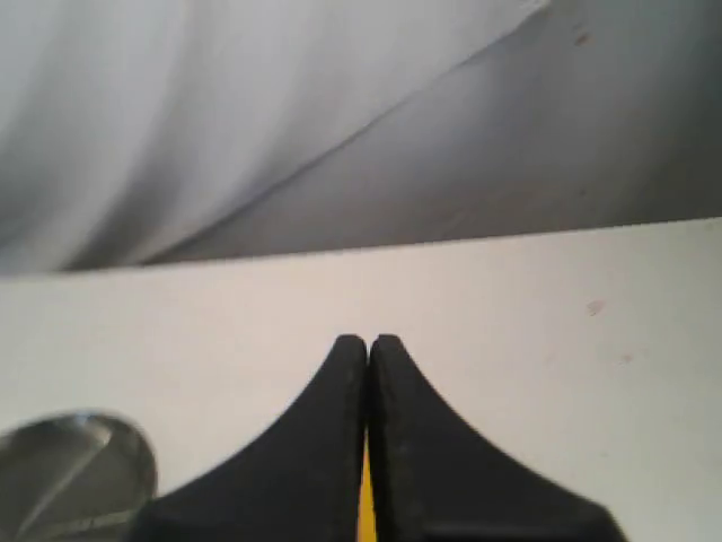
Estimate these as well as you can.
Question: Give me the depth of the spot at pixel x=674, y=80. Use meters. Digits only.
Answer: 0.736

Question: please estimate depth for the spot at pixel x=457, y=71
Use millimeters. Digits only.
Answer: 763

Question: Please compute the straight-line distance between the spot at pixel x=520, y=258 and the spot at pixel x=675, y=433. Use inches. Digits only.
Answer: 9.6

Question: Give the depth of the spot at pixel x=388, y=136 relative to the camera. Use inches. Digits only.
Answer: 32.8

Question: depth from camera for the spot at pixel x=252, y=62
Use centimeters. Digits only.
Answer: 78.0

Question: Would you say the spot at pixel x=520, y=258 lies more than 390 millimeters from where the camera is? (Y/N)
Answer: Y

